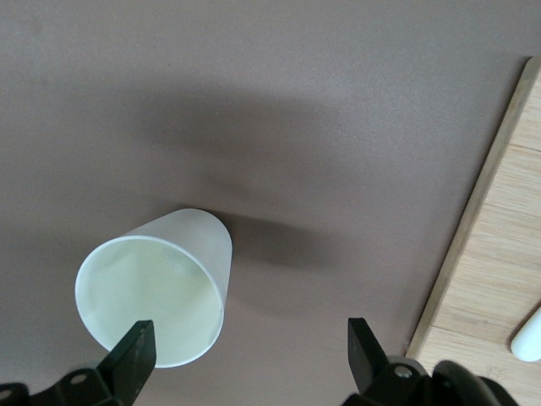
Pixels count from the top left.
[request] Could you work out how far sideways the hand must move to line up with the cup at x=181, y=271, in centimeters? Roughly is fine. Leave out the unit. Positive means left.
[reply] +6
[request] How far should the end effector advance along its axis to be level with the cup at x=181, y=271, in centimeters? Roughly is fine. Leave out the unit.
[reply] 8
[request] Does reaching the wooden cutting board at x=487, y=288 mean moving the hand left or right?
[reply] right
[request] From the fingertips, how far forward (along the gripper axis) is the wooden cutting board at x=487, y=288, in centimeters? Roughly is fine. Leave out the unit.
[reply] 5
